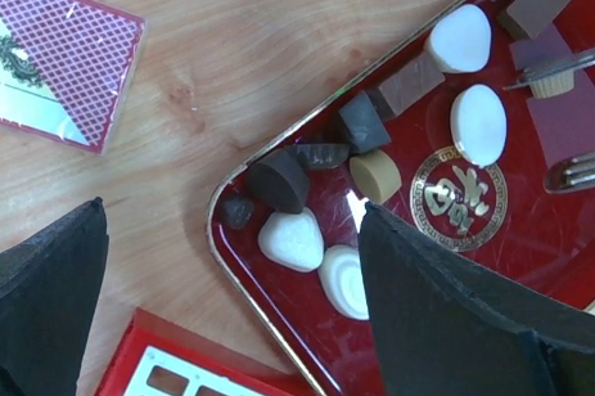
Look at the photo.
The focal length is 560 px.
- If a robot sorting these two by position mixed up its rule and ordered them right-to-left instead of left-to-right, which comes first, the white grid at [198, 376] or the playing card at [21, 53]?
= the white grid
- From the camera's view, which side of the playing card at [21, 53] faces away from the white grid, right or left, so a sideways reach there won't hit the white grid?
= left
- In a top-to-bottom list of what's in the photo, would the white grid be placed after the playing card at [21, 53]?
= yes
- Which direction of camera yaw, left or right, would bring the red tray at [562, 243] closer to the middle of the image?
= right
